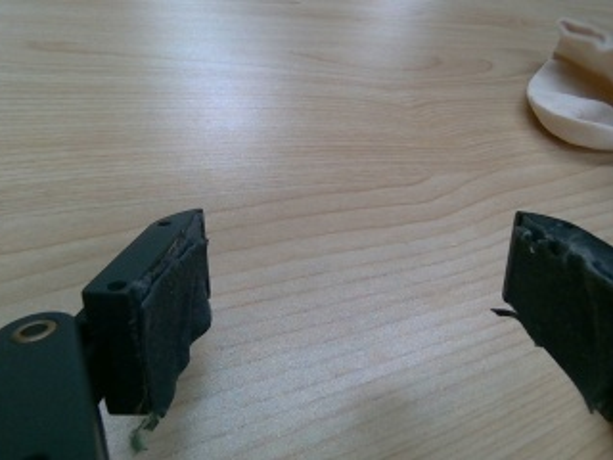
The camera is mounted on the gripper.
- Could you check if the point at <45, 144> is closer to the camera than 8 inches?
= yes
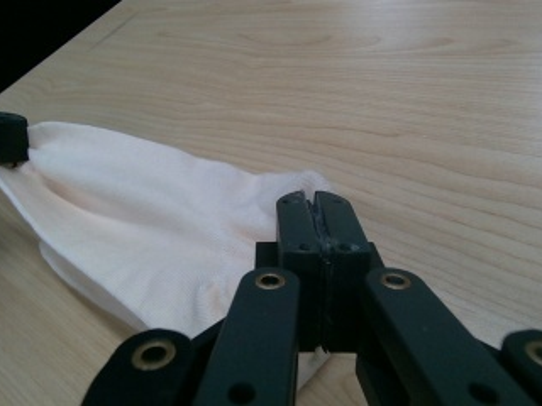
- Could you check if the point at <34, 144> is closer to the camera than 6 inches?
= no
